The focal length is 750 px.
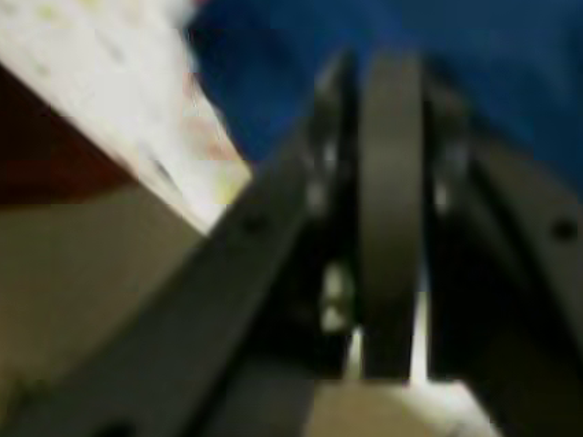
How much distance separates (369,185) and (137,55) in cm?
24.3

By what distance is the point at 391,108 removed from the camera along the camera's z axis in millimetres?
96

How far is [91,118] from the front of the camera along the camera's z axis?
1.125 feet

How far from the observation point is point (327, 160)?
0.093m

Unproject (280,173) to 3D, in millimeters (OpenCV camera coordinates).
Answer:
(-1, -6, 92)

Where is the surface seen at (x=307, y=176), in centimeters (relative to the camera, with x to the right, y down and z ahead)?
(0.2, -0.5, 9.1)

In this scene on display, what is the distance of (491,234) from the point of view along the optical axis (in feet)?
0.275

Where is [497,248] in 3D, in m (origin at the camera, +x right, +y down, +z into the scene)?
(0.023, 0.003, 0.082)

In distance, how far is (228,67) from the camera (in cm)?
28.1

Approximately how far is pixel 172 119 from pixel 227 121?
0.031 meters

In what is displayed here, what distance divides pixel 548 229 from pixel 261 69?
203 millimetres

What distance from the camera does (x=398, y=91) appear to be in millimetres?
100

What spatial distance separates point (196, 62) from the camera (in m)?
0.291

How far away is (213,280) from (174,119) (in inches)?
9.39

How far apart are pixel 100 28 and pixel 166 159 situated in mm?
62

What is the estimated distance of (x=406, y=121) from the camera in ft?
0.307

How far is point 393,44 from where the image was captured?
0.231 metres
